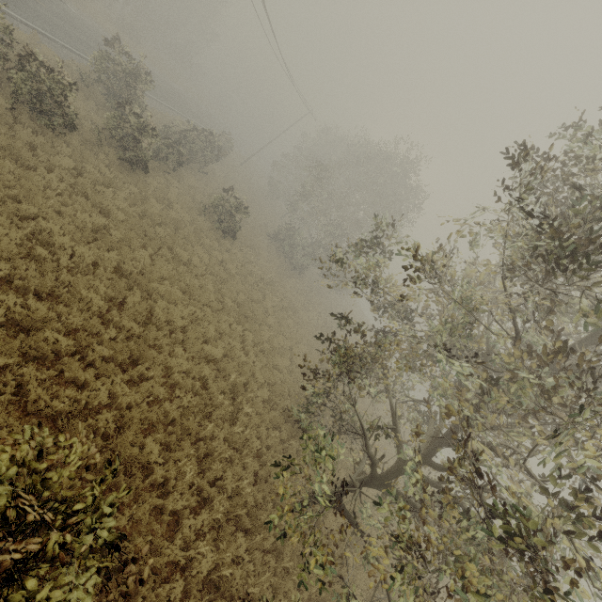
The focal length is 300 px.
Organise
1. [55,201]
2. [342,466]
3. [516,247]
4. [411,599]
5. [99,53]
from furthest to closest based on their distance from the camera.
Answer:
[99,53] → [342,466] → [55,201] → [516,247] → [411,599]

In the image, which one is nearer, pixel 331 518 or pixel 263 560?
pixel 263 560

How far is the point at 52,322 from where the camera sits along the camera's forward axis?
6.93 meters

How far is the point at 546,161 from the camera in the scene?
18.3ft

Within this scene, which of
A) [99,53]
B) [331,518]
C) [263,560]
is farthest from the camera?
[99,53]

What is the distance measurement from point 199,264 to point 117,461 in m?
11.3

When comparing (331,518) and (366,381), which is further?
(331,518)

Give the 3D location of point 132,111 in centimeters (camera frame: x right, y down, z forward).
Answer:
(-803, -902, 1432)

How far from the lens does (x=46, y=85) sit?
10.6m

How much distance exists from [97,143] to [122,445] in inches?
583

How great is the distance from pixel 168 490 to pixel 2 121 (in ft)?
42.3

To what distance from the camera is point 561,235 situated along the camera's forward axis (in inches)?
151

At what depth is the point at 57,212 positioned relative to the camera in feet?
32.3

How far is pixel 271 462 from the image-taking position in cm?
1020

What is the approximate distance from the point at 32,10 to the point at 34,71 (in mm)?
12551

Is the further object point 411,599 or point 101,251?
point 101,251

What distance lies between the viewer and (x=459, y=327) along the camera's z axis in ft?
19.0

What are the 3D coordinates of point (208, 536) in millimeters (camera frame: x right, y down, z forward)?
(-2056, 5229, 6680)

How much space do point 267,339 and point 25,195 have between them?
10525 millimetres

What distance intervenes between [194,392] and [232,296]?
6543 millimetres

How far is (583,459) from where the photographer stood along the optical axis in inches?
127

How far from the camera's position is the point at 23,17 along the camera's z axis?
52.9 ft
